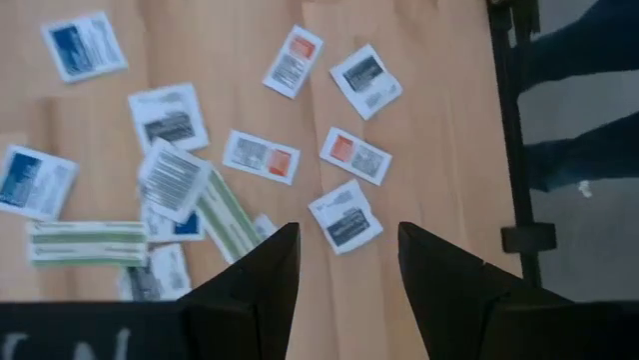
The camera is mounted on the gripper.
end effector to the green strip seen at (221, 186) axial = 15.9 cm
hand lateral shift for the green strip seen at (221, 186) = left by 9.6 cm
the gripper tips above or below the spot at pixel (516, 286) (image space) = above
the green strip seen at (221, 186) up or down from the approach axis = down
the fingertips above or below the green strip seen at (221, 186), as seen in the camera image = below
